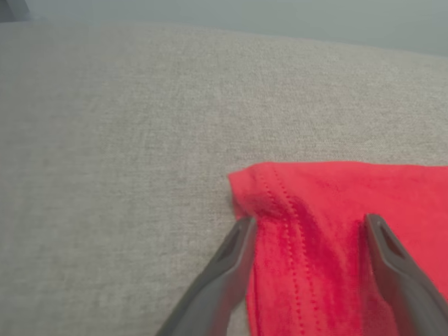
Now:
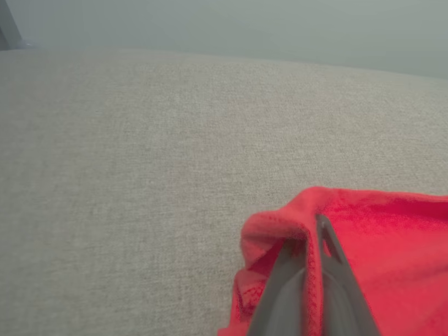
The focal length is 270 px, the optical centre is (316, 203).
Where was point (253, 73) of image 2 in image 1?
[310, 58]
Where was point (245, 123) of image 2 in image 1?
[313, 134]
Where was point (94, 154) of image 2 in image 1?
[102, 188]
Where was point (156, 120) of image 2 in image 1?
[190, 129]
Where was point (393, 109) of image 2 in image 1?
out of view
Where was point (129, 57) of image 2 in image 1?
[149, 33]
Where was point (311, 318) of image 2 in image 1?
moved
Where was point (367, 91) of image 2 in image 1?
out of view
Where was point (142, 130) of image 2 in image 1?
[172, 145]
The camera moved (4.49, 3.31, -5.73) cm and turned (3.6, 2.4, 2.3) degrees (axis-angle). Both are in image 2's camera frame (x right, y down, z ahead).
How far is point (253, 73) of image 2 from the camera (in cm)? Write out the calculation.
In image 1: (310, 58)
Lens distortion: small
Corrected for the turn = (310, 58) rotated by (-3.6, -2.4, -2.3) degrees = (294, 79)
Parallax in x = 294 − 253 = 41 px
Pixels from centre = 294 − 316 = -22 px
Depth = (focal length × move right − pixels from centre × move ahead) / parallax = (270 × 4.49 − (-22) × (-5.73)) / 41 = (1212.3 − 126.06) / 41 = 1086.24 / 41 = 26.5 cm
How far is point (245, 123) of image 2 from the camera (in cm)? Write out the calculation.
In image 1: (313, 134)
Lens distortion: small
Corrected for the turn = (313, 134) rotated by (-3.6, -2.4, -2.3) degrees = (299, 152)
Parallax in x = 299 − 245 = 54 px
Pixels from centre = 299 − 316 = -17 px
Depth = (focal length × move right − pixels from centre × move ahead) / parallax = (270 × 4.49 − (-17) × (-5.73)) / 54 = (1212.3 − 97.41) / 54 = 1114.89 / 54 = 20.6 cm
